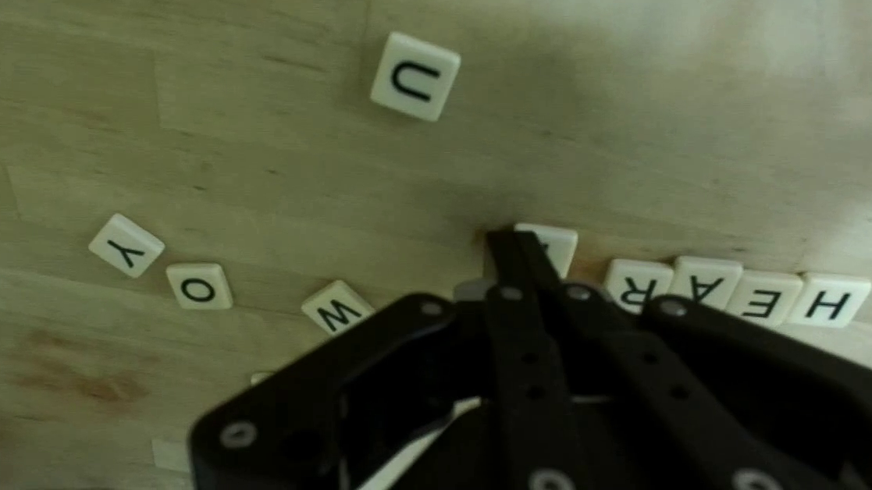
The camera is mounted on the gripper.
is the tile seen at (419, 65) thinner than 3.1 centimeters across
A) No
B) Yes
B
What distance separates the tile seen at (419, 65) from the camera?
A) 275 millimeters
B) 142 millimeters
B
